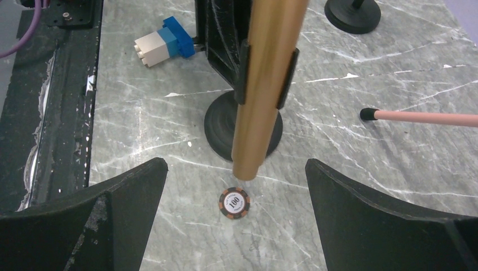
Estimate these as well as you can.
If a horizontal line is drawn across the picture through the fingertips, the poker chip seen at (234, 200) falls below it.
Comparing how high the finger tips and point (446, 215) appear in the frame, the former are higher.
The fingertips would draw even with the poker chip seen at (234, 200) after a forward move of 0.06m.
